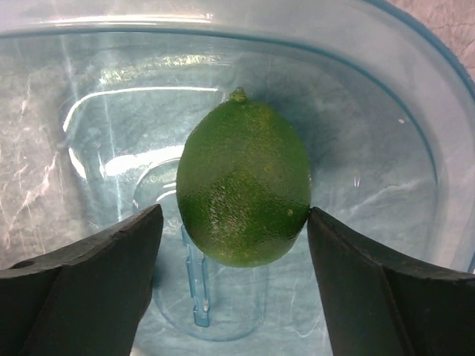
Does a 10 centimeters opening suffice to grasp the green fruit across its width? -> yes
